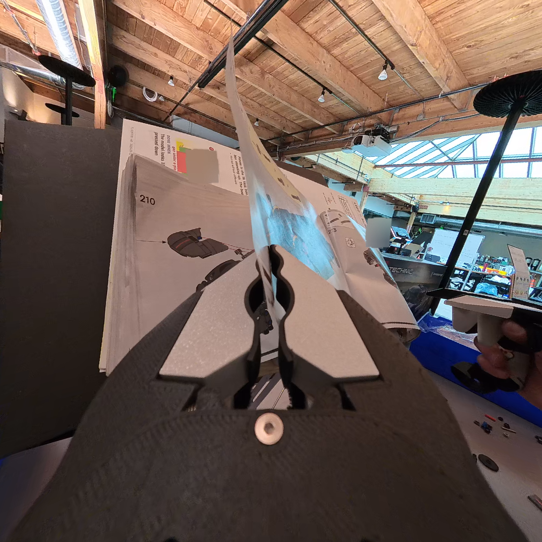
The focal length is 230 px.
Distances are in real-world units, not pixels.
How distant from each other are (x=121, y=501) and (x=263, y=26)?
13.458 ft

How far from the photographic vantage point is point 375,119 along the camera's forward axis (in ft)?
15.134

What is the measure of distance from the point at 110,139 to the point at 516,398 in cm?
85.1

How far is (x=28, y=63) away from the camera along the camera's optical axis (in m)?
4.157

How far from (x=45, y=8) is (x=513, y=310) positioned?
466.2 cm

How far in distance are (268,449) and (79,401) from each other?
0.168 m

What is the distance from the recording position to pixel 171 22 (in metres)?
3.246

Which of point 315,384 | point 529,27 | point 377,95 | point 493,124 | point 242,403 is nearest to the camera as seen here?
point 315,384

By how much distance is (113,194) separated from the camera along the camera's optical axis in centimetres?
22.3

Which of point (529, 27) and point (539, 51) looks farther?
point (539, 51)

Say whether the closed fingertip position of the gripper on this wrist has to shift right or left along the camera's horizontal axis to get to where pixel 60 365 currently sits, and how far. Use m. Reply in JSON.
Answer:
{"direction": "left", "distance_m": 0.141}

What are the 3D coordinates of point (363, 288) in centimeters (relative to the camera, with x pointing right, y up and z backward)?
(12.4, -2.4, -30.4)

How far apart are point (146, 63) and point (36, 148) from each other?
20.962 ft

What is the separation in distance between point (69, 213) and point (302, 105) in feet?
18.710

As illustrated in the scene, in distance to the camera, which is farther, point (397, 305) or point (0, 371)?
point (397, 305)

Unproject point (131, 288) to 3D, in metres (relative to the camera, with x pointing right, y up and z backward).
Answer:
(-0.110, -0.013, -0.179)

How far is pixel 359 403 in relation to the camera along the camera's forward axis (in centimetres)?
5.7

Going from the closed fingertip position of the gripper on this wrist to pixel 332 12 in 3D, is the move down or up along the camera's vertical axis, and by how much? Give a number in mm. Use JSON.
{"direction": "up", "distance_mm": 3079}

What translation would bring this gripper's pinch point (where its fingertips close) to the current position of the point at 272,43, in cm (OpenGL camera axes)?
(2.7, 340.0, -326.9)

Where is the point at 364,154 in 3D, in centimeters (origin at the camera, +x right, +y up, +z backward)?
(191.0, 238.3, -464.2)

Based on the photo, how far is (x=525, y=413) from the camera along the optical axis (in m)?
0.481

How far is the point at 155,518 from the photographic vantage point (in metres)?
0.038

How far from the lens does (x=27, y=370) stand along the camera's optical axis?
0.477ft

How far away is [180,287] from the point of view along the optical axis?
7.70 inches

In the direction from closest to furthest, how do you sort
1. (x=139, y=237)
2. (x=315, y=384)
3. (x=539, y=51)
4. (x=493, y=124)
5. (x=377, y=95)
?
(x=315, y=384) < (x=139, y=237) < (x=539, y=51) < (x=493, y=124) < (x=377, y=95)

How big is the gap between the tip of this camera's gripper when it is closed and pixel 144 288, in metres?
0.110
